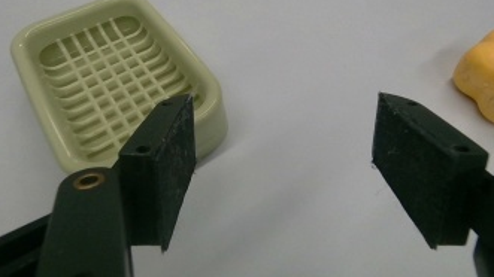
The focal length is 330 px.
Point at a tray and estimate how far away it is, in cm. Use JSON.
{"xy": [114, 79], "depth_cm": 19.1}
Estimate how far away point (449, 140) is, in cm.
7.3
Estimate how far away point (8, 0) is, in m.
0.260
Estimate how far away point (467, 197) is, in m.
0.069
